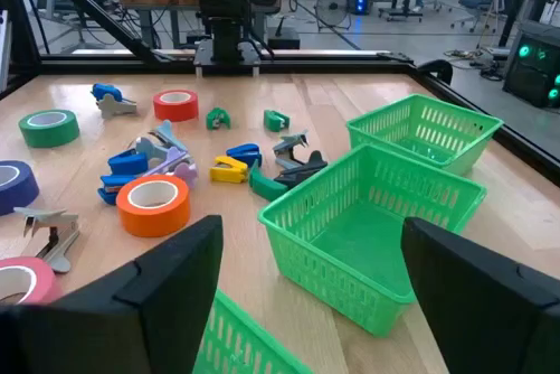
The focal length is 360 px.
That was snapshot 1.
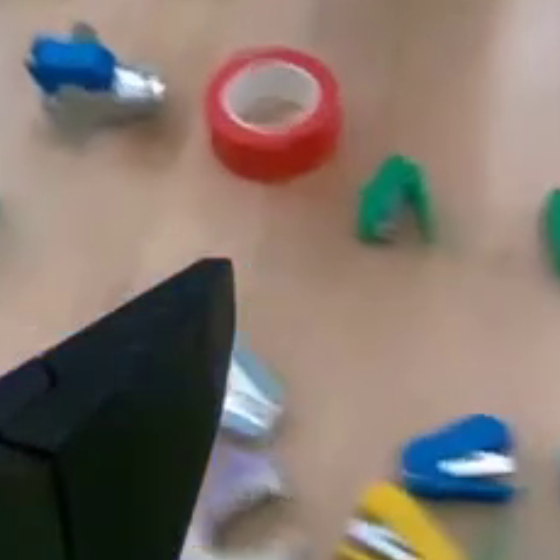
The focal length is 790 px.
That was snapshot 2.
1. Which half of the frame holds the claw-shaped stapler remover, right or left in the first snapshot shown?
left
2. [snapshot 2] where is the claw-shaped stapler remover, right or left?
right
